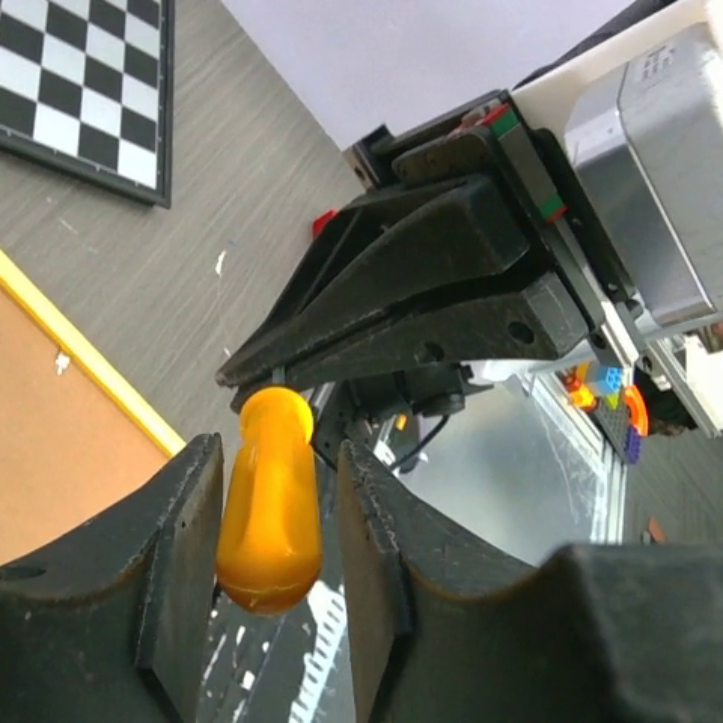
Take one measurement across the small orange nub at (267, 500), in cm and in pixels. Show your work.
Actual span: about 1.9 cm
Endpoints: (228, 500), (317, 500)
Span in the image = 317 - 228 = 89 px
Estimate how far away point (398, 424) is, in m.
0.716
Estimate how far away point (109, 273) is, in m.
0.528
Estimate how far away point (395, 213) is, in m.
0.198
